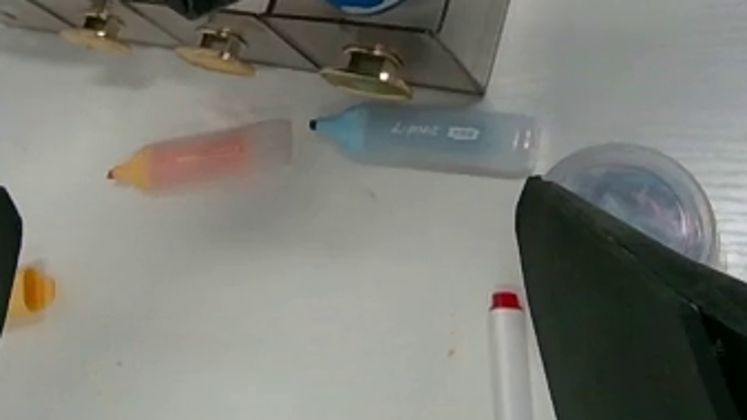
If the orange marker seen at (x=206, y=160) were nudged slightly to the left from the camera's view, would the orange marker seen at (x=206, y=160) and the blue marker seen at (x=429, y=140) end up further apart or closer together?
further apart
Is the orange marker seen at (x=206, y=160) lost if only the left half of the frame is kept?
no
